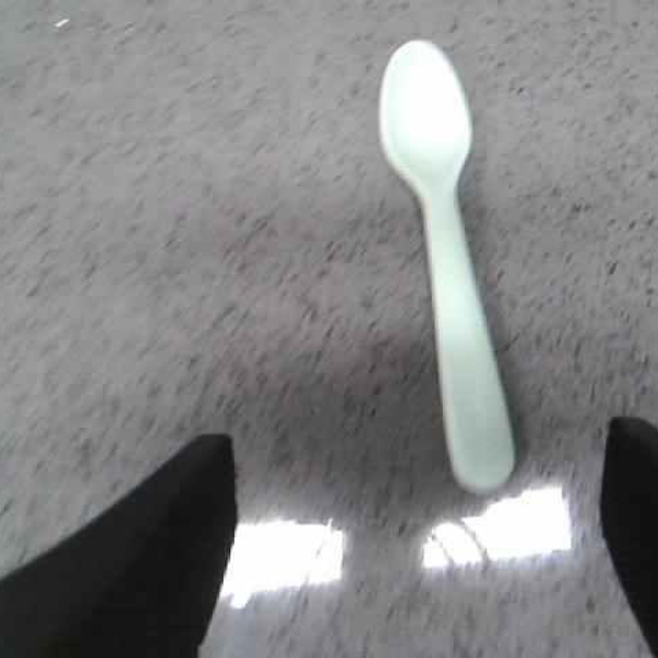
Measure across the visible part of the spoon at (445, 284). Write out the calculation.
Physical span ≈ 16.2 cm
Edges: (413, 41), (473, 491)
Span in the image = √((473 - 413)² + (491 - 41)²) = 454 px
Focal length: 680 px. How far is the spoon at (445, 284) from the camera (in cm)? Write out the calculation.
Depth = focal length · physical span / span in the image = 680 · 16.2 / 454 = 24.3 cm
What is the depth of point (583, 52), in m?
0.266
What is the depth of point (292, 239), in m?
0.248
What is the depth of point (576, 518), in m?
0.236
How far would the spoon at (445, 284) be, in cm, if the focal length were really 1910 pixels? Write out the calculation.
Depth = focal length · physical span / span in the image = 1910 · 16.2 / 454 = 68.2 cm
